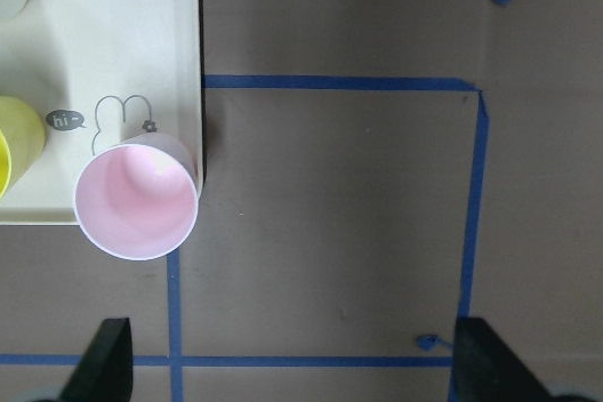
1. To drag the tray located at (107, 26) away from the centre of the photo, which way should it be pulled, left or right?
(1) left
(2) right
1
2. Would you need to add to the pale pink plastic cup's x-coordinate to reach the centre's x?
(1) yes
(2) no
1
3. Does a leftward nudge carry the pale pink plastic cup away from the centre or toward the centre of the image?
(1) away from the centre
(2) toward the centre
1
